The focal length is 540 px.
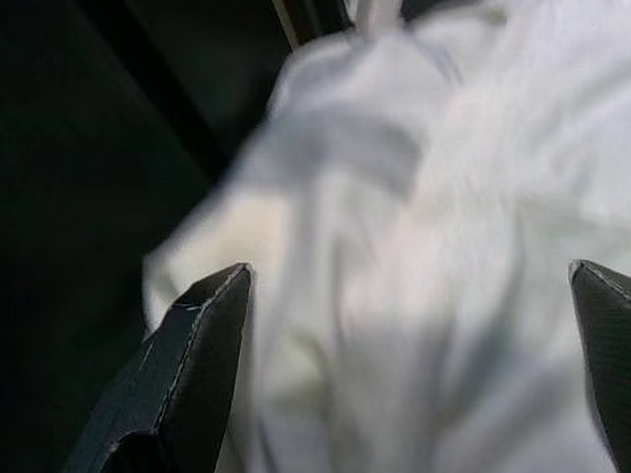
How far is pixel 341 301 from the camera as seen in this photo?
4.65 inches

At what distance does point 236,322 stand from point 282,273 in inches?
0.96

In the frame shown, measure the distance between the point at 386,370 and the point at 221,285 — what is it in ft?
0.12

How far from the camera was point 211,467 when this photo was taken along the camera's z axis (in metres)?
0.09

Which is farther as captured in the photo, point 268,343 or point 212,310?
point 268,343

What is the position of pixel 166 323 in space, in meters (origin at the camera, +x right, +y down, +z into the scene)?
(-0.022, 0.013, 0.083)

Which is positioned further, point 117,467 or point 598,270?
point 598,270

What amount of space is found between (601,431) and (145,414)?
0.271 ft

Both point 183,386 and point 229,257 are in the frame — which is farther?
point 229,257

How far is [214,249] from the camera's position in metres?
0.13

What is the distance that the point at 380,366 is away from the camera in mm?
107

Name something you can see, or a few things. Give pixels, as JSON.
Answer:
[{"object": "white garment", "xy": [510, 203]}]

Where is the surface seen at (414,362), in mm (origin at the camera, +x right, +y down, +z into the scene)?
(19, 25, 105)

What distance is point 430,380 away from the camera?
0.341 ft

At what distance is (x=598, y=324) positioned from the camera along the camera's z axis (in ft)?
0.32

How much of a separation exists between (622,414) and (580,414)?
0.02 meters

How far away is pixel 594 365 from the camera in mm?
99

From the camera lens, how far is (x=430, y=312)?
0.376 ft
